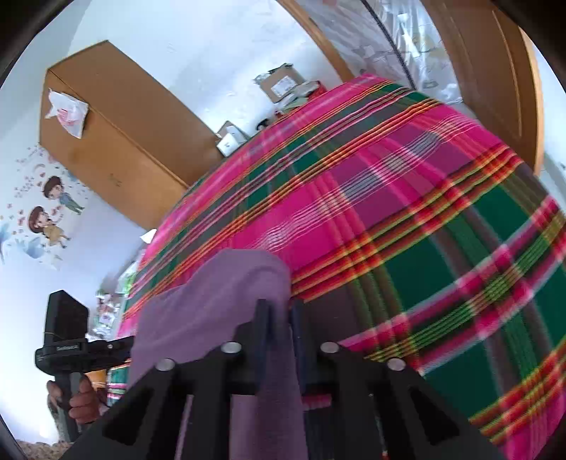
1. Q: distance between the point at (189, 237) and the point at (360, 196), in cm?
32.3 centimeters
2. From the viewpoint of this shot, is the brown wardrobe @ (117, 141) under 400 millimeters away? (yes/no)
no
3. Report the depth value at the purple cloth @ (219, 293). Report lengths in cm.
16.0 centimeters
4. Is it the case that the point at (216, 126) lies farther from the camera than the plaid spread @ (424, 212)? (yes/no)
yes
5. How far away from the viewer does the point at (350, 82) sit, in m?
0.362 meters
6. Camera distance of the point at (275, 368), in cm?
10.9 centimeters
